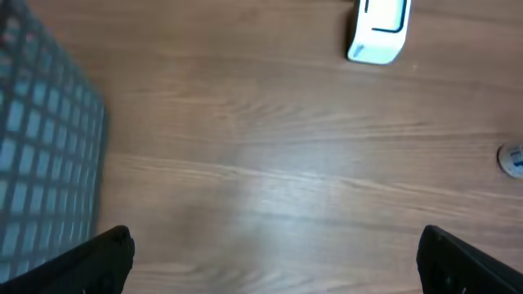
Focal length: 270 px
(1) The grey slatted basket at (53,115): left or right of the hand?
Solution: Left, as far as I can tell.
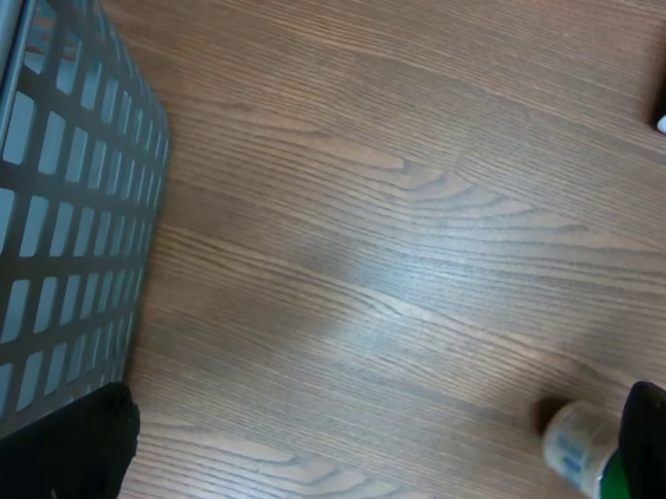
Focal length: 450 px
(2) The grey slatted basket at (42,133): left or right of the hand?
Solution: Left, as far as I can tell.
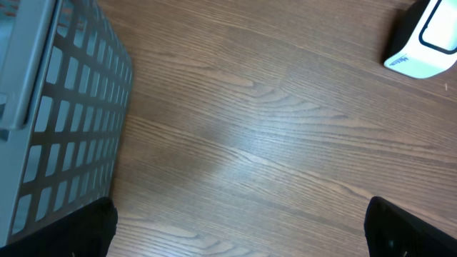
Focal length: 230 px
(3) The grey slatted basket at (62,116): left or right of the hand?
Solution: Left, as far as I can tell.
